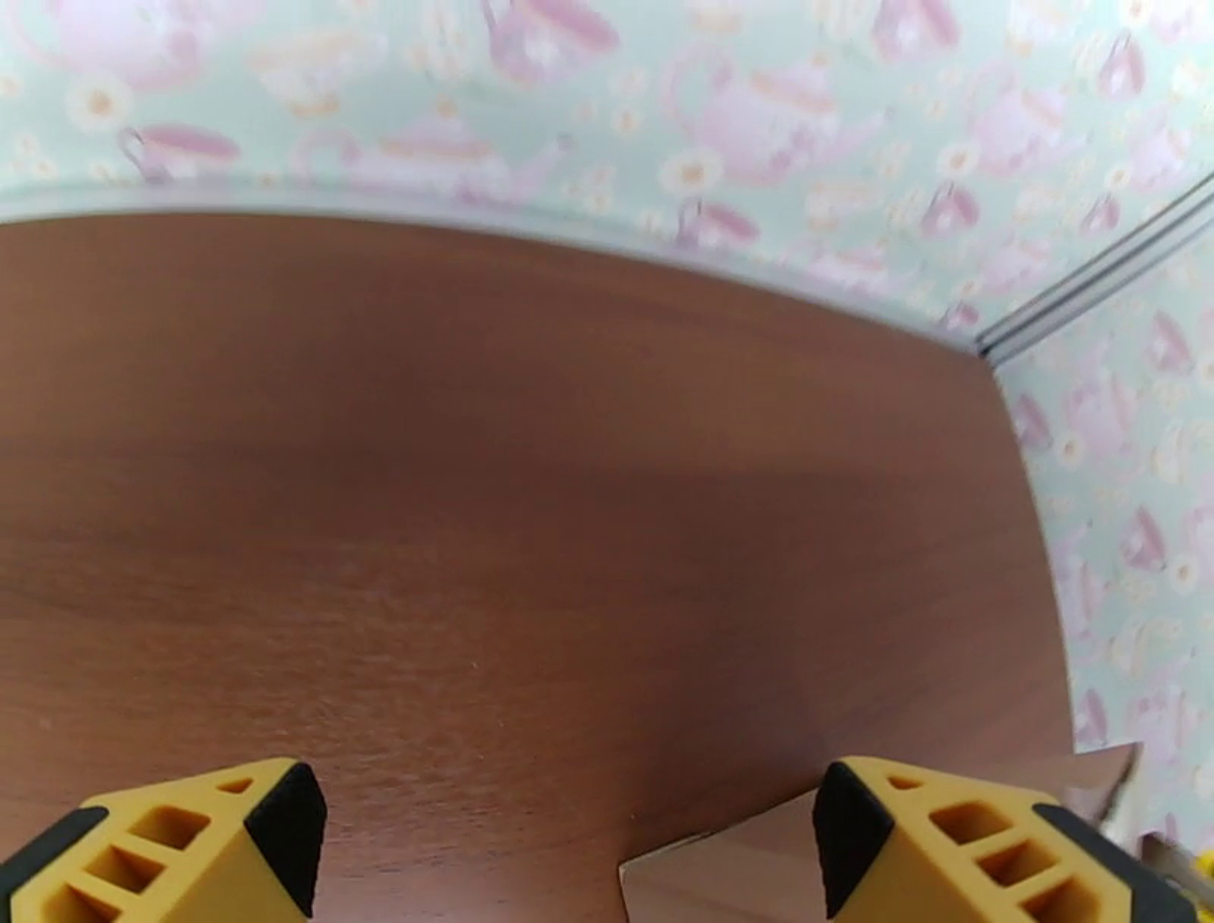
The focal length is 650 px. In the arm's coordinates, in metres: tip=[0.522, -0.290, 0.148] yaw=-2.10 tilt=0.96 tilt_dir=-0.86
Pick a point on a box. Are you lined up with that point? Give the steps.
Box: at (748, 873)
Going straight down, the gripper lands at: (415, 755)
Error right in the picture ≈ 0.148 m
Error up in the picture ≈ -0.062 m
Picture right, in the arm's axes = (cos(yaw), sin(yaw)) = (cos(-2.10), sin(-2.10)) = (-0.505, -0.863)
Picture up, in the arm's axes = (-sin(yaw), cos(yaw)) = (0.863, -0.505)
Move = error right × picture right + error up × picture up = 0.148 × (-0.505, -0.863) + (-0.062) × (0.863, -0.505) = (-0.128, -0.096) m
New position = tip + move = (0.522, -0.290) + (-0.128, -0.096) = (0.394, -0.386) m
Distance to move = √((-0.128)² + (-0.096)²) = 0.160 m
Lined up (within 0.02 m)? 0.160 ≥ 0.02, so no
